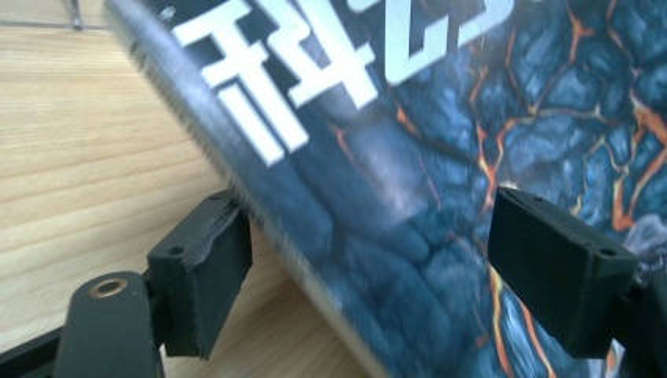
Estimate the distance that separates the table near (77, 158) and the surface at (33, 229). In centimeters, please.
Around 3.3 centimeters, point to point.
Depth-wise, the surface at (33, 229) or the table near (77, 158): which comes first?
The closer one is the surface at (33, 229).
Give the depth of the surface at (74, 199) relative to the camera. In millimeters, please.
The surface at (74, 199) sits about 123 millimeters away.
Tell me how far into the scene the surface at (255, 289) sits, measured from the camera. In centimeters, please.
12.9 centimeters or so.
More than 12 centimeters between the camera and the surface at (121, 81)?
Yes
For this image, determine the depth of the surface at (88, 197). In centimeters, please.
It's 12.6 centimeters away.
